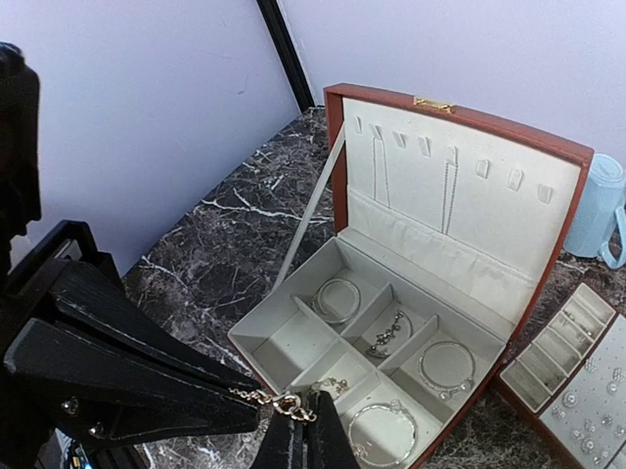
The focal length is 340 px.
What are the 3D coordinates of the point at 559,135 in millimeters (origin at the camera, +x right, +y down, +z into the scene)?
(422, -165, 425)

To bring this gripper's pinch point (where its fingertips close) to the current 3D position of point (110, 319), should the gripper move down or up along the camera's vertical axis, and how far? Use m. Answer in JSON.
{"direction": "up", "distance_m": 0.025}

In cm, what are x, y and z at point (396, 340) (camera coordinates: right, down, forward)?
(9.9, 11.3, 33.9)

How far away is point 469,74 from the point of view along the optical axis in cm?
47.3

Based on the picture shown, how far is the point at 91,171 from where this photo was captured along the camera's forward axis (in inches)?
20.05

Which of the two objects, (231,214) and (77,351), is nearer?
(77,351)

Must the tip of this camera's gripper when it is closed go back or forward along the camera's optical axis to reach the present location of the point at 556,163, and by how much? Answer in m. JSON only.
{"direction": "forward", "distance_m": 0.076}

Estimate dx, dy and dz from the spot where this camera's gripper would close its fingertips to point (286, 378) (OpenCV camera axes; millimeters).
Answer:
(-20, 106, 253)

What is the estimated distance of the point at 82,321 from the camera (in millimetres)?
89

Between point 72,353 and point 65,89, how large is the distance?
55.3 centimetres

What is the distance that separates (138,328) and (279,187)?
0.506 meters

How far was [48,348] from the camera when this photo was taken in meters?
0.075

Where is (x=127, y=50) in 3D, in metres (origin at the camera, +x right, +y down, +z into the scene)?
(-0.312, -0.328, 0.475)

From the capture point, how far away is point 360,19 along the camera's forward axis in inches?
21.02

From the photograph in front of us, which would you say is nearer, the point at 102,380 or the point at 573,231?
the point at 102,380

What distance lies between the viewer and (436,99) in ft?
1.849

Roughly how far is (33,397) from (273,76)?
0.776 m

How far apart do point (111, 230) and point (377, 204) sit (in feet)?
1.653

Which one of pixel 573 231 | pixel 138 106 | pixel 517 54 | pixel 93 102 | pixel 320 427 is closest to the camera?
pixel 320 427

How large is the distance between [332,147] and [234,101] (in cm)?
44.1

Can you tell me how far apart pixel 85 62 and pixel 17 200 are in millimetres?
547

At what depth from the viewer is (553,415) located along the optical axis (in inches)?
8.31

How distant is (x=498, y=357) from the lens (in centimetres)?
24.0

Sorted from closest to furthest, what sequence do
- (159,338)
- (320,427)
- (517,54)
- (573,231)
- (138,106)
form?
(320,427)
(159,338)
(573,231)
(517,54)
(138,106)

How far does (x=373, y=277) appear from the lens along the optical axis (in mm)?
374

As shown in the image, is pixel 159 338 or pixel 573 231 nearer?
pixel 159 338

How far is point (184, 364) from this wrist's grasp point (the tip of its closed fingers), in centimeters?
3.9
